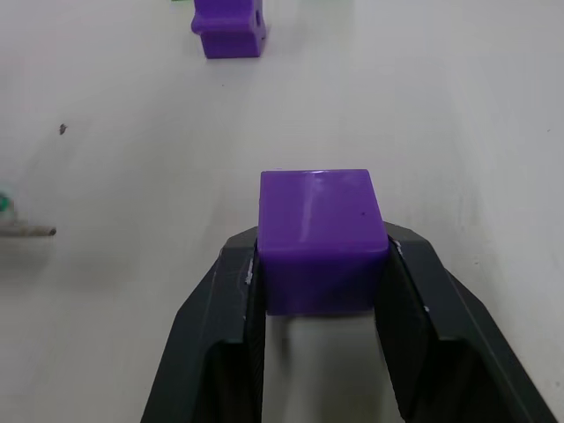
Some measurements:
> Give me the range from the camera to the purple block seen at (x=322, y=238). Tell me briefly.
I'd say 7.8 centimetres.
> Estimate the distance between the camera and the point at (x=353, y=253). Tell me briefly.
I'd estimate 7.6 centimetres.
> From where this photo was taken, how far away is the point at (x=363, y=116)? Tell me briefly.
13.6 centimetres or so.
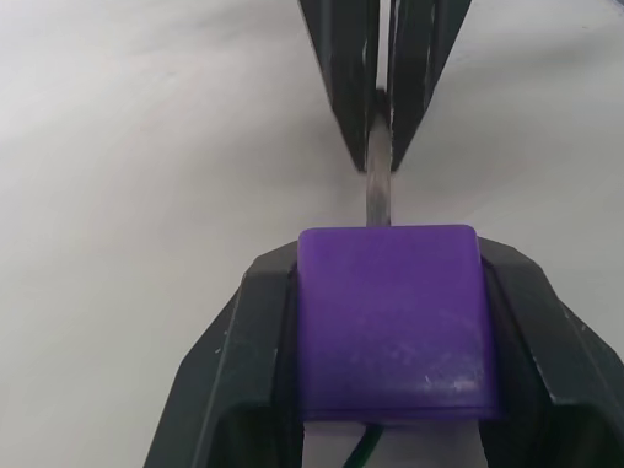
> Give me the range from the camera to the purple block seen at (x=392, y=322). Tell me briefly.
I'd say 7.1 centimetres.
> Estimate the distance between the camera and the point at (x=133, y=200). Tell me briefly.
I'd estimate 12.4 centimetres.
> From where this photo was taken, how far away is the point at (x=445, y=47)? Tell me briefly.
9.3 centimetres or so.
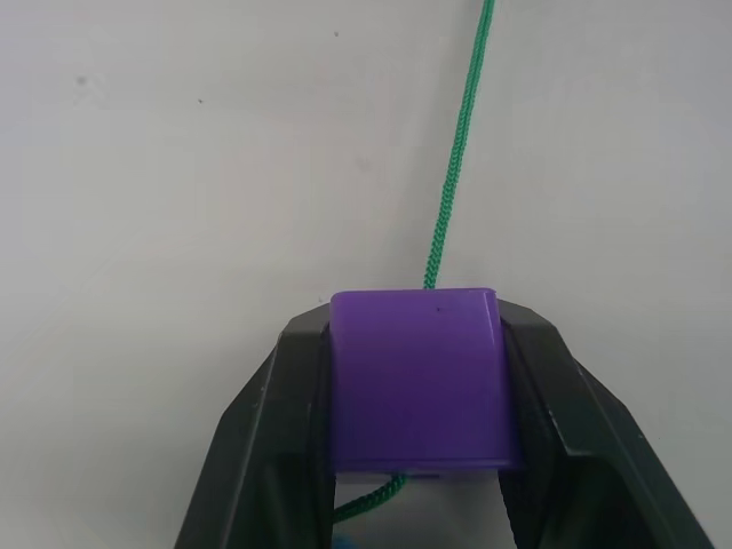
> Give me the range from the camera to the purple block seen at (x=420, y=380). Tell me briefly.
I'd say 7.2 centimetres.
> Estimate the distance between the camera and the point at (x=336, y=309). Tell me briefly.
I'd estimate 7.9 centimetres.
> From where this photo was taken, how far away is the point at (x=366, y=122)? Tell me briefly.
12.1 centimetres or so.
